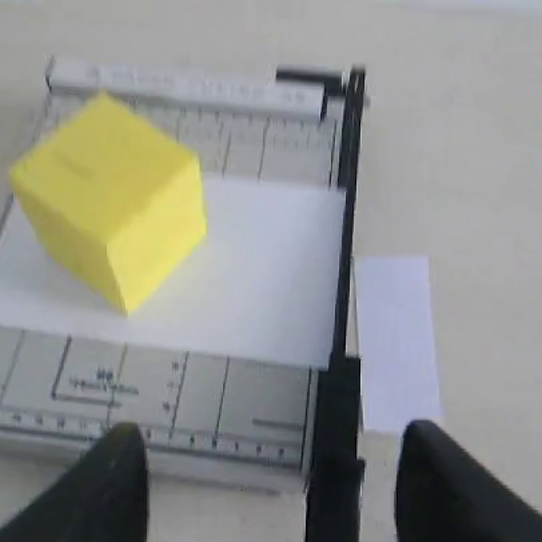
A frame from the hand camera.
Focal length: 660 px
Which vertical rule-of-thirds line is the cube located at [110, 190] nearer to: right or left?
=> Left
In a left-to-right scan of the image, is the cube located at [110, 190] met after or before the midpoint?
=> Before
